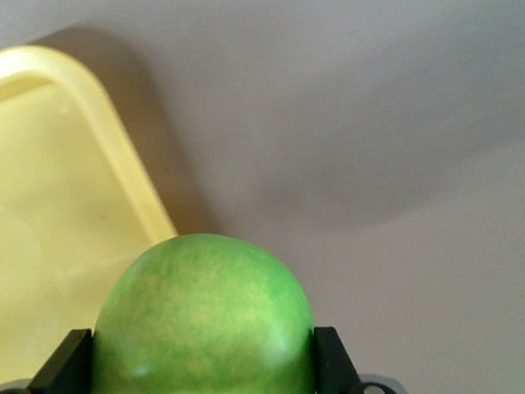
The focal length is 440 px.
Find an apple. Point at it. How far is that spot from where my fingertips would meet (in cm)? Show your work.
Where the fingertips would meet: at (202, 341), depth ≈ 16.4 cm
Apple: at (201, 343), depth ≈ 12.9 cm
Forward = object depth − fingertip depth = 12.9 − 16.4 = -3.5 cm
Right of the fingertips ≈ 0.2 cm
Down from the fingertips ≈ -1.2 cm
Straight-line distance = √(forward² + right² + down²) = √((-3.5)² + 0.2² + (-1.2)²) = 3.7 cm
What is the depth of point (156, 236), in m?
0.248
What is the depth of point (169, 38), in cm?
22.8
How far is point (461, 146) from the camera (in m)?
0.253
